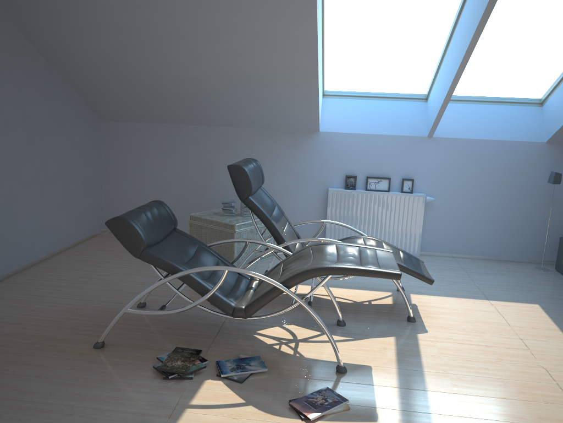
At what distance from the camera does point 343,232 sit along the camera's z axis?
6224 millimetres

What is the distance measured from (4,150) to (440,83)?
14.9 feet

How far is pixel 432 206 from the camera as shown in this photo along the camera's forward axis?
6.16 meters

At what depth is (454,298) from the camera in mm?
4752

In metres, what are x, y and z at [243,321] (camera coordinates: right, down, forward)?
(-0.31, 0.91, 4.00)

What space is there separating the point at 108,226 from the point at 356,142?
3649mm

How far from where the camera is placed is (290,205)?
6369mm

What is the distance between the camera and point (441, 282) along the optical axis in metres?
5.21

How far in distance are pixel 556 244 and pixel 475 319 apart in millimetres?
2546

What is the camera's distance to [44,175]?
529 cm

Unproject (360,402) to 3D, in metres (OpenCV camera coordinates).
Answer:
(0.47, 1.15, 2.93)

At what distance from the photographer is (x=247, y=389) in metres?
3.02

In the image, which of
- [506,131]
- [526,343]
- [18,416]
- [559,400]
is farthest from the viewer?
[506,131]

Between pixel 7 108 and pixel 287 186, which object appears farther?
pixel 287 186

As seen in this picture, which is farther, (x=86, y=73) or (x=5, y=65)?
(x=86, y=73)

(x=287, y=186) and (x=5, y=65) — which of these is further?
(x=287, y=186)

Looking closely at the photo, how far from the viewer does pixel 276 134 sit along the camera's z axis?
6220 mm

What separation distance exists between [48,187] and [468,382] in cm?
459

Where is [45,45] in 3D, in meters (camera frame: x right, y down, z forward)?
(-2.37, -1.67, 4.90)

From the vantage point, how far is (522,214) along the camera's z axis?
6.04m

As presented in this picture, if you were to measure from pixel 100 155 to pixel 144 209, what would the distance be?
326cm

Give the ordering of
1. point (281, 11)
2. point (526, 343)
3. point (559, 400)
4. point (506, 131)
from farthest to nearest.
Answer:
point (506, 131), point (281, 11), point (526, 343), point (559, 400)

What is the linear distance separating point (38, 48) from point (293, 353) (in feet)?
13.1
